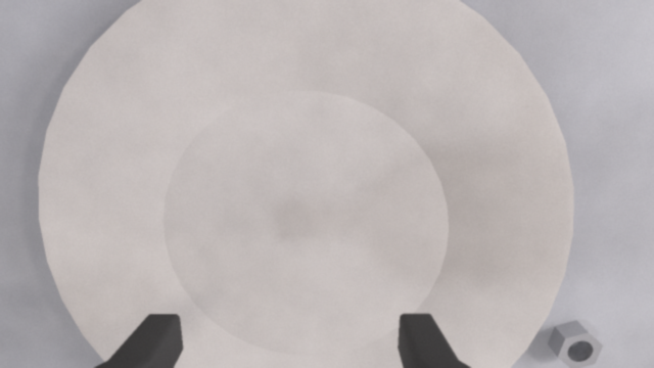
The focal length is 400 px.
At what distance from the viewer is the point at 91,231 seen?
0.18 meters

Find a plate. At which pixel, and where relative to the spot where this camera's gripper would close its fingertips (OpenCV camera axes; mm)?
(307, 183), offset (2, -45, 62)

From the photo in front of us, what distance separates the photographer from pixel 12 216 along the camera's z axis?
194 mm

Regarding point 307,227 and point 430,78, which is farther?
point 307,227

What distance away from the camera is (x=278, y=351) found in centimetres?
20.7

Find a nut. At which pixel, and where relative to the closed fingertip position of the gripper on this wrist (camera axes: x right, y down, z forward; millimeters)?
(577, 352), offset (139, 41, 83)

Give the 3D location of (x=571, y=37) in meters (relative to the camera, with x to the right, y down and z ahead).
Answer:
(0.102, -0.061, 0.165)

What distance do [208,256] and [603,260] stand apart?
19.2cm

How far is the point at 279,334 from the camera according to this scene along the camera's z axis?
20.4 centimetres

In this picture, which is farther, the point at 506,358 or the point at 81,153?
the point at 506,358

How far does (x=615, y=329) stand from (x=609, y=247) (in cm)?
4.7

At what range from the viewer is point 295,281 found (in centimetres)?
19.6

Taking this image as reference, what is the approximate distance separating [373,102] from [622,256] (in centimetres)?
14.3

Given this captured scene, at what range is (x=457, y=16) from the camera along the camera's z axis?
0.491 feet

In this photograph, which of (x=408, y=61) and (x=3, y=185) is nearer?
(x=408, y=61)

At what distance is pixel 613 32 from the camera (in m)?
0.16

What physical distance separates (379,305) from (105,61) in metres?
0.16

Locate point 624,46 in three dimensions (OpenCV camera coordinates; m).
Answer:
(0.124, -0.057, 0.166)

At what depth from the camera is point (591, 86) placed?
17.1cm
